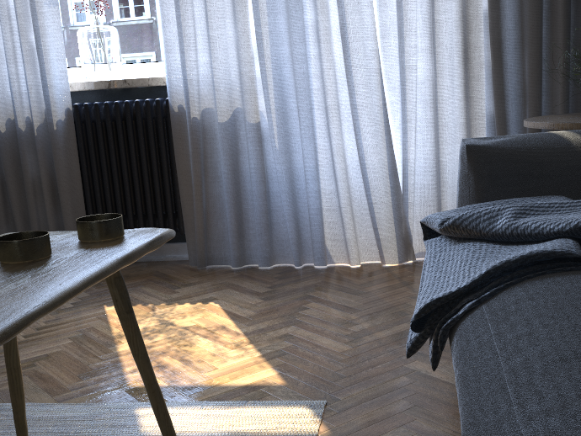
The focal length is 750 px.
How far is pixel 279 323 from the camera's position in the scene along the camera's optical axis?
8.07ft

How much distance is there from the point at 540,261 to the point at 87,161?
2503mm

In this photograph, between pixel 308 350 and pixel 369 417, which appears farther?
pixel 308 350

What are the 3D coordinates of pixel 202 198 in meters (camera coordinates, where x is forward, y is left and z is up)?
(3.25, 0.38, 0.08)

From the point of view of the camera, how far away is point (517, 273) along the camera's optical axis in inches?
51.7

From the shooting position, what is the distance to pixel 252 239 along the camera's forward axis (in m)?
3.28

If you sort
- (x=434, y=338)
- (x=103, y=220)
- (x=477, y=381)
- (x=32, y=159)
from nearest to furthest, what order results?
(x=477, y=381) → (x=103, y=220) → (x=434, y=338) → (x=32, y=159)

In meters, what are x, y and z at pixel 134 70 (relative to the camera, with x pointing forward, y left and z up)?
(3.61, 0.73, 0.70)

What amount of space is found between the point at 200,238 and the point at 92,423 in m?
1.54

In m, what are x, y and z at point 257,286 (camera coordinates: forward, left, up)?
(2.95, 0.13, -0.27)

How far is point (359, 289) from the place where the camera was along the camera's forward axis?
9.18 ft

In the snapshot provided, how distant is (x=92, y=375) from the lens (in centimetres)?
212

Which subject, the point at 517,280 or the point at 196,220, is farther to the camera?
the point at 196,220

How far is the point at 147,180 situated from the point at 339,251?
2.97 feet

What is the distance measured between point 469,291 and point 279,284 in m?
1.63

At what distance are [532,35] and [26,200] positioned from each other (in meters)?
2.28

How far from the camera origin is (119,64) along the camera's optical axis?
11.4 ft

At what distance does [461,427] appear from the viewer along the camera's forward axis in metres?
1.01

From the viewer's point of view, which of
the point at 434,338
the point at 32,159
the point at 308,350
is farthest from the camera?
the point at 32,159

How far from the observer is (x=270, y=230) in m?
3.23

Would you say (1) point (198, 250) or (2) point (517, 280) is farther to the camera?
(1) point (198, 250)

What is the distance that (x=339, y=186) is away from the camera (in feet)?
10.1

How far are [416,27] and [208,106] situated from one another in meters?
0.92
